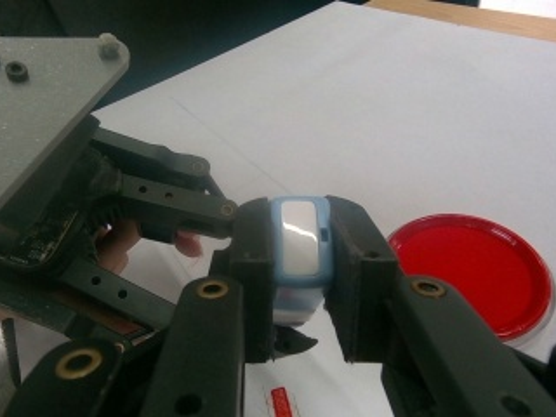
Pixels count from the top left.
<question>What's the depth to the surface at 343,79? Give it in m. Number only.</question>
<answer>0.382</answer>
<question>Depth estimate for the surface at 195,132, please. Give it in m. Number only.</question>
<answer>0.359</answer>
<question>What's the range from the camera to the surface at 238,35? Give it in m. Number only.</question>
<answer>1.119</answer>
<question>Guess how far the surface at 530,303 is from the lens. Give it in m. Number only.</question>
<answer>0.173</answer>
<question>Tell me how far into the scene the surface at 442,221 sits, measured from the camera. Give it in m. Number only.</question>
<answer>0.213</answer>
